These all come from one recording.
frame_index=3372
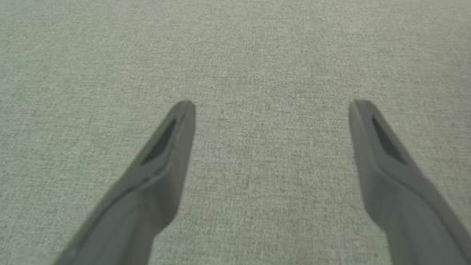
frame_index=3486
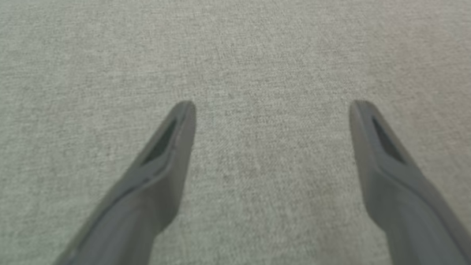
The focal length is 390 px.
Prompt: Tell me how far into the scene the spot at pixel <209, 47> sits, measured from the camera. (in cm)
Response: about 19.1 cm

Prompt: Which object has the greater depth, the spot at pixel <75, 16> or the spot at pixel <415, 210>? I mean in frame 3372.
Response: the spot at pixel <75, 16>

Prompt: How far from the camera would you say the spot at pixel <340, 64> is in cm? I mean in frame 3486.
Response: about 18.1 cm

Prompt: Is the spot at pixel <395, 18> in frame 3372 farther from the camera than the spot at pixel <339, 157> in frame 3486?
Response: yes

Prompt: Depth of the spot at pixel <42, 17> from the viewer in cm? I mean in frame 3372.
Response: about 34.2 cm

